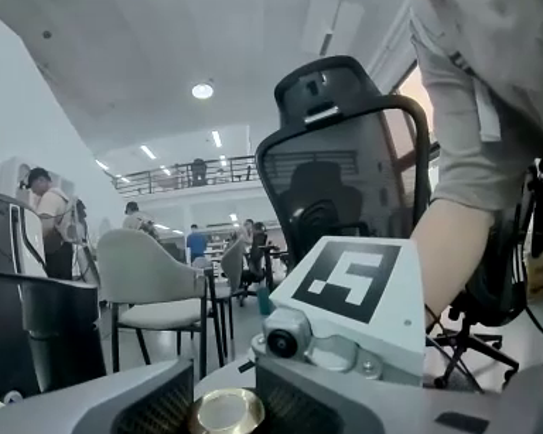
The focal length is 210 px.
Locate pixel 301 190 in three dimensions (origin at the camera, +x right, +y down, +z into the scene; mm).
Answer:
(94, -84, 683)

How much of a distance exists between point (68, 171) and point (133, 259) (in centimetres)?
260.0

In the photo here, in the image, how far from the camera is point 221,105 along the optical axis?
505.8 cm

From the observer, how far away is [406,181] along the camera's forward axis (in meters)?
0.553

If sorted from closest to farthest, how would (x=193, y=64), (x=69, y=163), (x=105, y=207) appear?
(x=69, y=163)
(x=105, y=207)
(x=193, y=64)

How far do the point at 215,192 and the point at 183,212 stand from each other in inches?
38.56

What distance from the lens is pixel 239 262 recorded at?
1.293 meters

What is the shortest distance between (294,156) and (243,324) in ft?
5.422

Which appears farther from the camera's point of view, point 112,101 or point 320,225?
point 112,101

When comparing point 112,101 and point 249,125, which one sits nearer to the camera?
point 112,101

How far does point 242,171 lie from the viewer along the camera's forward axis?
5706mm

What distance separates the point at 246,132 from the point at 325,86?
577.5 centimetres

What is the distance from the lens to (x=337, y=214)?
2.132 ft

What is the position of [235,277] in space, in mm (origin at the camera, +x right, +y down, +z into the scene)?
(-216, 372, 1262)

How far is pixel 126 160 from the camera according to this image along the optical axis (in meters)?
5.807

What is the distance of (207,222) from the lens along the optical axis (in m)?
5.406

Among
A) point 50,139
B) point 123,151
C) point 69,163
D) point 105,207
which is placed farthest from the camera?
point 123,151

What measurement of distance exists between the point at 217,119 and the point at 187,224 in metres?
2.838

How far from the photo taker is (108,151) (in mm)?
5336

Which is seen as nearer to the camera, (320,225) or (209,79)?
(320,225)

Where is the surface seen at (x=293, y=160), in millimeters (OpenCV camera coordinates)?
(69, -173, 673)

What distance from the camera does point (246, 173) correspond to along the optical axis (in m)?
5.714

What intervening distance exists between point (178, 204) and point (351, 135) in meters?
5.003
